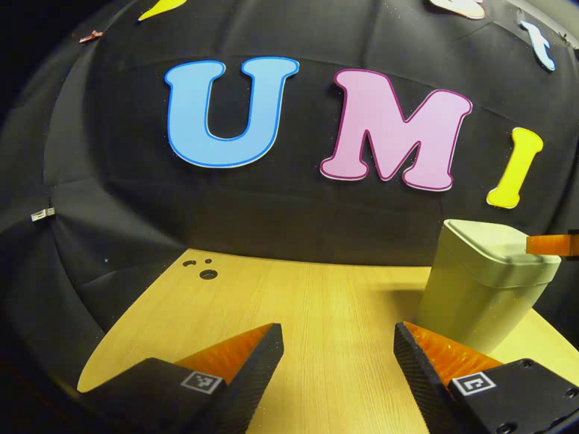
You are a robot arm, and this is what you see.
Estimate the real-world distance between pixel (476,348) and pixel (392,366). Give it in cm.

~17.8 cm

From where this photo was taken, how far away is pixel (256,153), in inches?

Depth: 20.9 in.

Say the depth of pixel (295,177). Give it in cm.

55.9 cm or so.

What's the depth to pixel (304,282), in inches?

Roughly 24.3 in from the viewpoint.

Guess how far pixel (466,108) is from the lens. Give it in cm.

Around 42.6 cm.

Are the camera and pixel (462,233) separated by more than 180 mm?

yes

